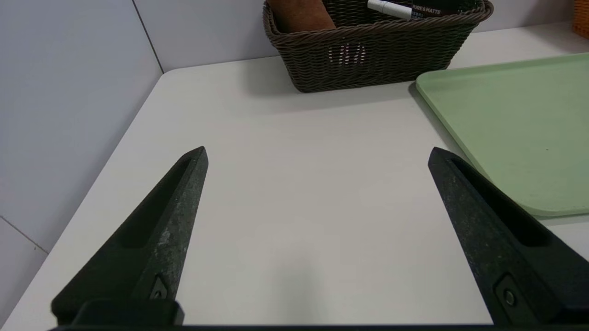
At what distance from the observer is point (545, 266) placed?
0.218 feet

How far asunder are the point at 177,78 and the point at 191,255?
1.272 feet

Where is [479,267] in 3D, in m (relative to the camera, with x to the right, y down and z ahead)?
(0.055, 0.031, 0.087)

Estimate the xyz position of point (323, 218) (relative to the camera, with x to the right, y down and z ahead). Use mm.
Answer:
(30, 52, 279)

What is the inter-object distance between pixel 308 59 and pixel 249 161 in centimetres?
16.0

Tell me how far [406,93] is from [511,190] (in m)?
0.20

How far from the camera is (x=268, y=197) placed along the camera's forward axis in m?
0.31

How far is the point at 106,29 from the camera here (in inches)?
16.79

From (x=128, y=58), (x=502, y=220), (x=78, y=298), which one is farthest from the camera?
(x=128, y=58)

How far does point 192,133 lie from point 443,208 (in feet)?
1.05

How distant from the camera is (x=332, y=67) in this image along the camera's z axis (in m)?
0.41

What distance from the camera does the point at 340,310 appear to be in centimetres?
21.8

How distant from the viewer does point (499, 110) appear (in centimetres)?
36.6

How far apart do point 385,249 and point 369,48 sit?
265 millimetres

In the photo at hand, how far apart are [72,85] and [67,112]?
3.7 centimetres

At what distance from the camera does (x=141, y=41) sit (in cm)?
52.0

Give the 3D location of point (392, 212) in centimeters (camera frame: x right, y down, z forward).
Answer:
(9.4, 4.6, 27.6)

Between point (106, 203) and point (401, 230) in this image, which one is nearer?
point (401, 230)

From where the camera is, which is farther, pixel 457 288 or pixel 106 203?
pixel 106 203

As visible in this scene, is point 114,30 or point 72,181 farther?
point 114,30

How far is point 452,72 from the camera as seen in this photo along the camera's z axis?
1.410 ft

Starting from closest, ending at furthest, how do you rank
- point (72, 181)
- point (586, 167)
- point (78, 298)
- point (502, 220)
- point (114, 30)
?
point (78, 298) < point (502, 220) < point (586, 167) < point (72, 181) < point (114, 30)

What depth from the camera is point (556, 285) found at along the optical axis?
62 mm
